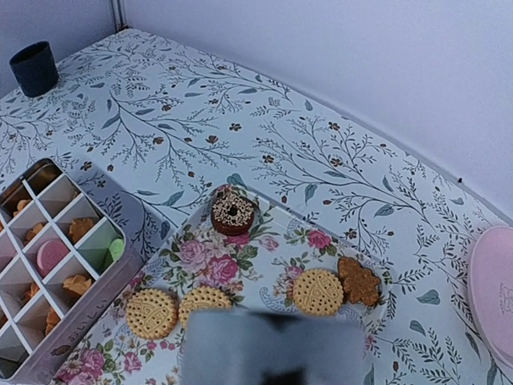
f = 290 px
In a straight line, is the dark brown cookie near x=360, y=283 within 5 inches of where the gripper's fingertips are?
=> no
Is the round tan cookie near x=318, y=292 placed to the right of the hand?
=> yes
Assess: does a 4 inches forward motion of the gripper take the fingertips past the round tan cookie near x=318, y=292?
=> no
